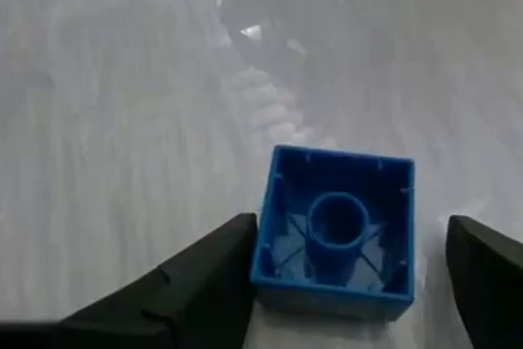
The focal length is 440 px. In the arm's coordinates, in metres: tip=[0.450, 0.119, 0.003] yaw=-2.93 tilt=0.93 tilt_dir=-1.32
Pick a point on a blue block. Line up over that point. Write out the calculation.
Blue block: at (333, 254)
Where the gripper would land: (354, 237)
Offset right in the image ≈ -0.005 m
Offset up in the image ≈ -0.009 m
Image right, in the arm's axes = (cos(yaw), sin(yaw)) = (cos(-2.93), sin(-2.93)) = (-0.978, -0.210)
Image up, in the arm's axes = (-sin(yaw), cos(yaw)) = (0.210, -0.978)
Move = offset right * image right + offset up * image up = -0.005 * (-0.978, -0.210) + (-0.009) * (0.210, -0.978) = (0.003, 0.010) m
Target = tip + move = (0.450, 0.119) + (0.003, 0.010) = (0.453, 0.129) m
Distance to move = sqrt(0.003^2 + 0.010^2) = 0.010 m
Lined up before the move (within 0.02 m)? 0.010 < 0.02, so yes
